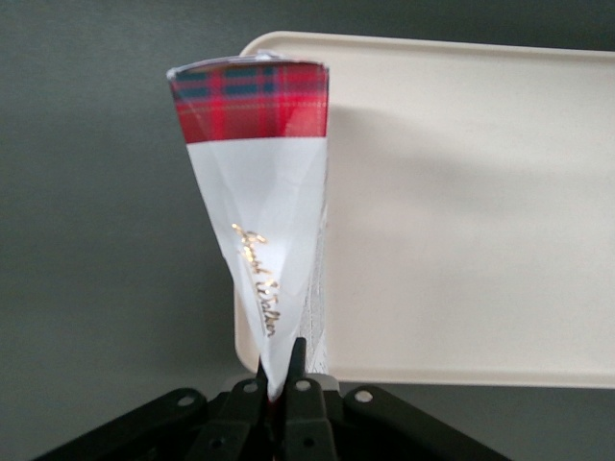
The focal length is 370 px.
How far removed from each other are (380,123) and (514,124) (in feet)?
0.317

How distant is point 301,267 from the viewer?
12.3cm

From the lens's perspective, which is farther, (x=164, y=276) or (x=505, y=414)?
(x=505, y=414)

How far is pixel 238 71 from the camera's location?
0.113 metres

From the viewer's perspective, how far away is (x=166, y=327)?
0.317 meters

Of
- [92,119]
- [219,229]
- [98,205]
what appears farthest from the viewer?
[98,205]

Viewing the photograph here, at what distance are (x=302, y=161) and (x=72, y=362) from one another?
0.326m

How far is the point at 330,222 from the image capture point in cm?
28.6

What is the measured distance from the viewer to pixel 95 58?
248 mm

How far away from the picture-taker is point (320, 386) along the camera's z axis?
0.386 ft

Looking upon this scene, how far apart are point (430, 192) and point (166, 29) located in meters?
0.214

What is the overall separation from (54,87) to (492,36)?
11.74 inches

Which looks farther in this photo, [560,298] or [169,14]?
[560,298]

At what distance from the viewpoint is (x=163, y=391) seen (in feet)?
1.116

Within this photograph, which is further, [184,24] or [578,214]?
[578,214]

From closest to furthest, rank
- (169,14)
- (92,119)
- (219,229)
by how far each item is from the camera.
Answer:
(219,229), (169,14), (92,119)

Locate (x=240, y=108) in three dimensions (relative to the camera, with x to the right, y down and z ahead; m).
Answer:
(-0.021, -0.039, 0.115)

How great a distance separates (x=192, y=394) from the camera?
4.34 inches

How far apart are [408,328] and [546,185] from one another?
155 mm

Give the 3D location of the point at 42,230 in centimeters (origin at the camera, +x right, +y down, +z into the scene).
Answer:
(-20.7, -0.4, 28.7)

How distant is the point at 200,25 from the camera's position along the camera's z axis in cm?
24.2

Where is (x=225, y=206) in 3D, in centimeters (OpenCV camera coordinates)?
(-2.7, -0.9, 11.9)
